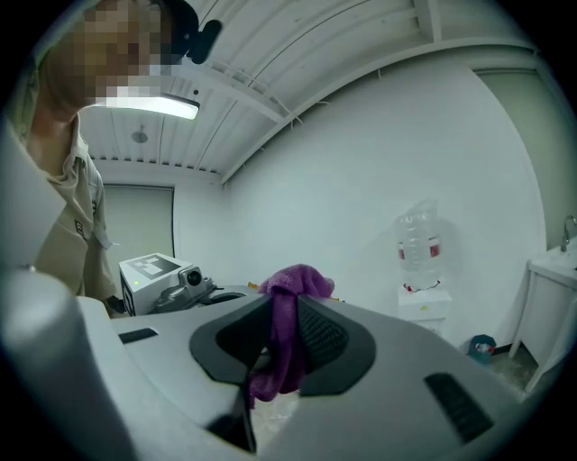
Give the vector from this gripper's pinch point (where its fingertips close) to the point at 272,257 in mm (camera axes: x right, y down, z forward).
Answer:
(-225, 376, 1795)

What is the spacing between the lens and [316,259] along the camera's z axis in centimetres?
143.4

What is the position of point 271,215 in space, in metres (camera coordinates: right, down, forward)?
(-0.245, -0.175, 1.919)

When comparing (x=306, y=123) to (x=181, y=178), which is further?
(x=181, y=178)

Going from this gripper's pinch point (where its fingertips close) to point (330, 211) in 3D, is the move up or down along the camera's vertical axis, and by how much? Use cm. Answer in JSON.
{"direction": "up", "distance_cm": 22.2}

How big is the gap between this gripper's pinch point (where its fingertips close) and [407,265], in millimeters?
911

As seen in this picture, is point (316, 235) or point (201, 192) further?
point (201, 192)

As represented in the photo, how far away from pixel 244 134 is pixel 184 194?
163.3 cm

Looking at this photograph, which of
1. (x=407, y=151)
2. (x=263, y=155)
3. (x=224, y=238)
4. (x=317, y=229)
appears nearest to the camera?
(x=407, y=151)

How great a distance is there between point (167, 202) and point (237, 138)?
1806mm

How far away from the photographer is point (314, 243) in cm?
145.8

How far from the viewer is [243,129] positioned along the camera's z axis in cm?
172.2

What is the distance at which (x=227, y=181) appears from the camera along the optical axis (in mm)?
2860

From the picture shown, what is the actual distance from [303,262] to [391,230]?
3.194 ft

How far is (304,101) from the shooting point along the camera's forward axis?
124.8cm

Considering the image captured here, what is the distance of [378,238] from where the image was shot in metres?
1.031

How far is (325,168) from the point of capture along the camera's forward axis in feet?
4.456

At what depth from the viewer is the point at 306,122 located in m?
1.482

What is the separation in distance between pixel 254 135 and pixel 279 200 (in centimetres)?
116.1

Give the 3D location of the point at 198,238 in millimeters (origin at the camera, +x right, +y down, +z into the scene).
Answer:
(-1700, 194, 2292)

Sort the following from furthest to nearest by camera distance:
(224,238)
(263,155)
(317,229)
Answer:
1. (224,238)
2. (263,155)
3. (317,229)

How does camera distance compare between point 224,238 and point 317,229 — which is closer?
point 317,229

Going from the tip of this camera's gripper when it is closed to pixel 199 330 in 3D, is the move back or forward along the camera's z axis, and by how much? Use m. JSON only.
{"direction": "back", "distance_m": 0.057}

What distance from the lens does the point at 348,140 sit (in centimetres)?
116.8

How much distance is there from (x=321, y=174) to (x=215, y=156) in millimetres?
2043

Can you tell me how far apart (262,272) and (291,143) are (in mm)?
1928

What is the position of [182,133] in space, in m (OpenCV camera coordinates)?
(-1.562, -1.386, 1.453)
